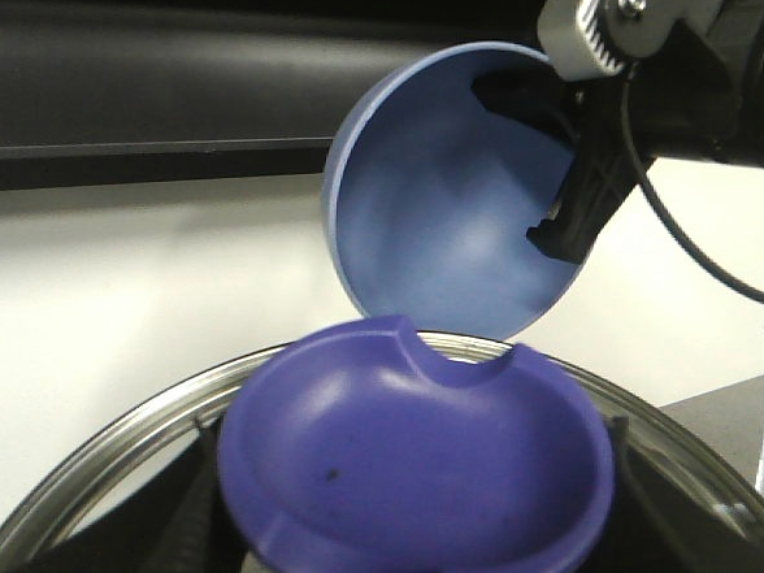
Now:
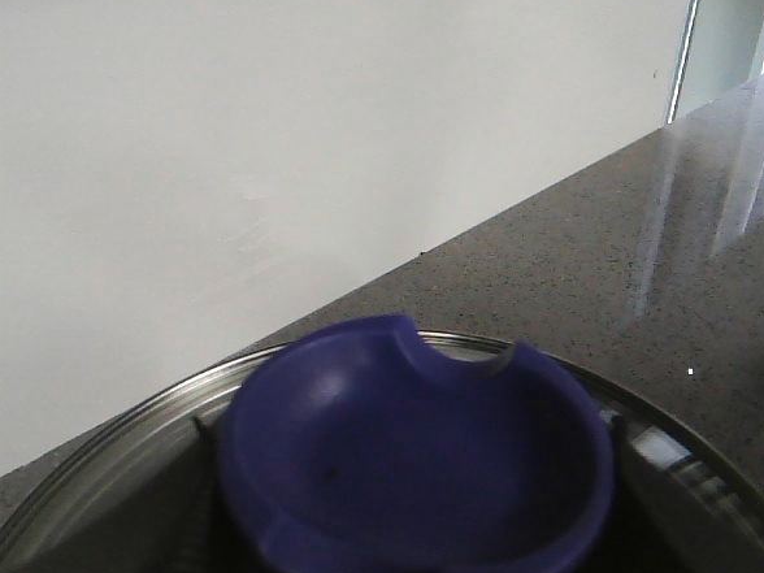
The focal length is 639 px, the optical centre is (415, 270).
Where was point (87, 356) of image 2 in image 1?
hidden
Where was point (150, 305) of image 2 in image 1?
hidden
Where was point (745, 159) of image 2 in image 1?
out of view
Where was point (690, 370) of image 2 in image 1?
hidden
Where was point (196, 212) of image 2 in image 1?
hidden
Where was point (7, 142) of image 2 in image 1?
hidden
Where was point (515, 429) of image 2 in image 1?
moved
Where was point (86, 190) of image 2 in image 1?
hidden
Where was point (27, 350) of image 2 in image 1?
hidden
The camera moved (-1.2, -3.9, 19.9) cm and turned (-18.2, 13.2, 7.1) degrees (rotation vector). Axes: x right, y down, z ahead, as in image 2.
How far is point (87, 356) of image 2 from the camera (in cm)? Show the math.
Match in image 1: hidden, so can't triangulate
Estimated depth ≈ 35.2 cm
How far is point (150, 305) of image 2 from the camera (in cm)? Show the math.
Match in image 1: hidden, so can't triangulate
Estimated depth ≈ 36.3 cm
